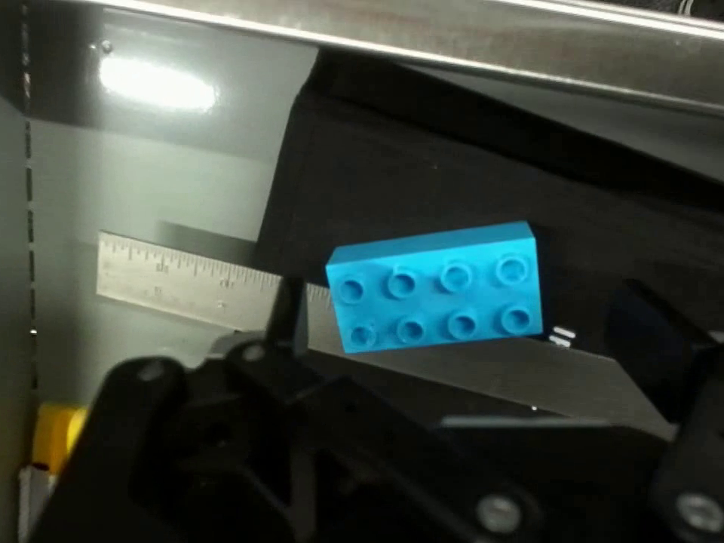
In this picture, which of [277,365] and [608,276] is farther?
[608,276]

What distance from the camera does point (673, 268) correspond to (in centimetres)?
22.3

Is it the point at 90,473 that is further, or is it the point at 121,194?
the point at 121,194

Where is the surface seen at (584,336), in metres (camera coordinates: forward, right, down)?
(0.237, 0.095, 0.028)

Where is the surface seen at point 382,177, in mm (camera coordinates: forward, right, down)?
(228, 9, -39)

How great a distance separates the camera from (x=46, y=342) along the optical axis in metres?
0.28

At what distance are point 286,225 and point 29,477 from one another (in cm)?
18.6

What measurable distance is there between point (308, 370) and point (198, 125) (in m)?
0.17

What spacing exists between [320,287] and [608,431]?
0.524 ft

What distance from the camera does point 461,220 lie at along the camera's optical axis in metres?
0.23

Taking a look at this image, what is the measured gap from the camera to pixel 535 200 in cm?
22.2

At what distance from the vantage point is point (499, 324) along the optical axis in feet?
0.69

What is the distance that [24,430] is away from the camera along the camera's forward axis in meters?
0.28

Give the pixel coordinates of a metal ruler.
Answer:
(190, 287)

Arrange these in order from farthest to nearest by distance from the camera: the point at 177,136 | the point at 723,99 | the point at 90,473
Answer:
the point at 177,136
the point at 723,99
the point at 90,473

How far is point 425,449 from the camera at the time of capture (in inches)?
3.09

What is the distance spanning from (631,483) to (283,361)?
6.4 cm

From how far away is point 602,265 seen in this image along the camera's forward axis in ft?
0.74
